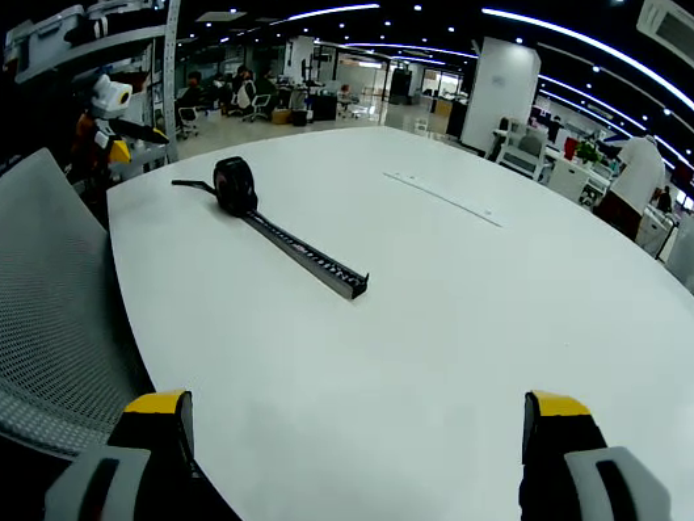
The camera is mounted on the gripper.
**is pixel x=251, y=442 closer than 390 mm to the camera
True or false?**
True.

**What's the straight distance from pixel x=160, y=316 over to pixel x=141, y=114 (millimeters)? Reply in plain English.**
Pixel x=160, y=316 and pixel x=141, y=114 sit about 1344 mm from each other.

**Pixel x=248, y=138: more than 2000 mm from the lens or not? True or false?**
True.

